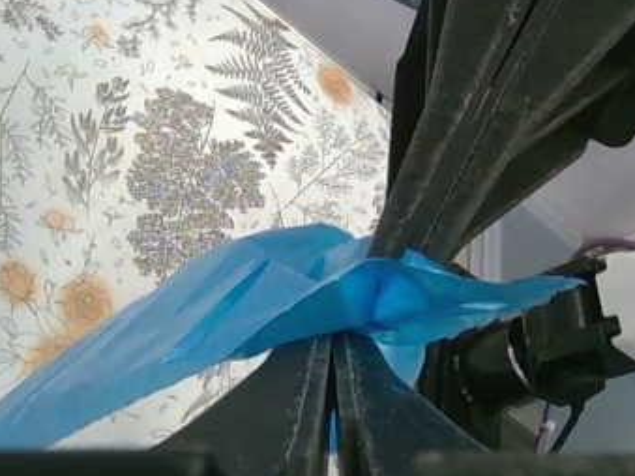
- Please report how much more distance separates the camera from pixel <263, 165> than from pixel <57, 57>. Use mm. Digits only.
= 84
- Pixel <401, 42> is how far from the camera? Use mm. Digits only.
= 700
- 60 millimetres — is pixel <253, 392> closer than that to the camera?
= no
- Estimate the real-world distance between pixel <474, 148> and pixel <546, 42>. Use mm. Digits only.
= 22
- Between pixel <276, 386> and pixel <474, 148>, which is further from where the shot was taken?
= pixel <474, 148>
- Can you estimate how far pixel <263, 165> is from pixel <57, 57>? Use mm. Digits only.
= 159
